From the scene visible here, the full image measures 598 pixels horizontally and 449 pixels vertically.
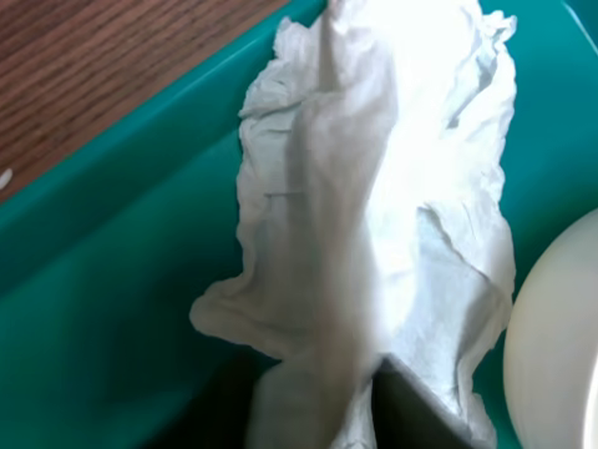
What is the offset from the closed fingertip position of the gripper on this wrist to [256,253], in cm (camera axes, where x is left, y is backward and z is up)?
(1.3, -1.3, 2.6)

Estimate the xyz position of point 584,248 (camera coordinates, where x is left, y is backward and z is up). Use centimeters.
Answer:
(-6.8, -9.3, -0.6)

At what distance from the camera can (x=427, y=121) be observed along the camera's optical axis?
0.098 m

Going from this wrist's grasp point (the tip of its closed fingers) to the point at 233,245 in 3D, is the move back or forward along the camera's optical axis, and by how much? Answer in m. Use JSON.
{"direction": "forward", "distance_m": 0.020}

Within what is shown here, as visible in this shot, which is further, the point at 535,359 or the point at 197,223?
the point at 197,223

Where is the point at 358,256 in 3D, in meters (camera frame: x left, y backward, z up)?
(-0.014, -0.092, -0.007)

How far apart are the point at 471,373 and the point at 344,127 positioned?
77mm

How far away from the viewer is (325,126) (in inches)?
3.78

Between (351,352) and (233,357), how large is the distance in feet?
0.134

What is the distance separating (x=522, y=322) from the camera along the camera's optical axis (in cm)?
10.3

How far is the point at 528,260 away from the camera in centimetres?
12.2

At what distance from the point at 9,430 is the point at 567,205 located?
175 mm

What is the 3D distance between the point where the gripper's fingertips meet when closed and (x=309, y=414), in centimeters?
1.2

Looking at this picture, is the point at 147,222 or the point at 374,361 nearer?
the point at 374,361

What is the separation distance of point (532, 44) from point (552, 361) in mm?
93

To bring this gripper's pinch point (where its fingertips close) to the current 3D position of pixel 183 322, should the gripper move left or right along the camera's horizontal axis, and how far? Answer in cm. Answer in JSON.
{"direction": "left", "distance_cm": 3.4}

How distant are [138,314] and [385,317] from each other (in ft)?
0.222

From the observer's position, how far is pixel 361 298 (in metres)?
0.092

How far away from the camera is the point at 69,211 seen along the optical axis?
0.338 ft

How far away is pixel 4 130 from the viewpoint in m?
0.112

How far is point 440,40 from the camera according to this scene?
3.91 inches

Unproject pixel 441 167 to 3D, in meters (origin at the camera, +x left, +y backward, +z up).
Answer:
(-0.037, -0.102, 0.015)

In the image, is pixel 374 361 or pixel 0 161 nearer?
pixel 374 361

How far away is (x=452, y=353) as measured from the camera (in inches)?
4.26

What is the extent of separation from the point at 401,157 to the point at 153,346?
8.4cm
